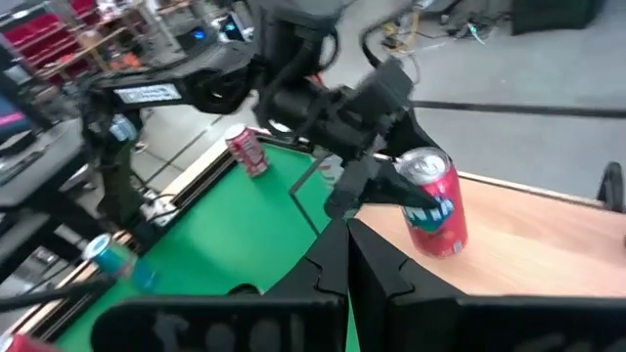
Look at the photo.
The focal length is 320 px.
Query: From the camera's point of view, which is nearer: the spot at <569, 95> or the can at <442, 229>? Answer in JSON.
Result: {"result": "can at <442, 229>"}
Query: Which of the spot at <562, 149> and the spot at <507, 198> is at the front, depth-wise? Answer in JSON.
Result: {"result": "spot at <507, 198>"}
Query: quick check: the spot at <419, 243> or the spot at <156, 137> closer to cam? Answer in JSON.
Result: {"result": "spot at <419, 243>"}
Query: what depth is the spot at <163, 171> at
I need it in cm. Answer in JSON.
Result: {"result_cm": 304.0}
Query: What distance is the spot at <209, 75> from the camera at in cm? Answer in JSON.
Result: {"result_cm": 33.1}
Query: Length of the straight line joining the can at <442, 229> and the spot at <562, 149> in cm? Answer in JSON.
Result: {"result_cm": 152.6}
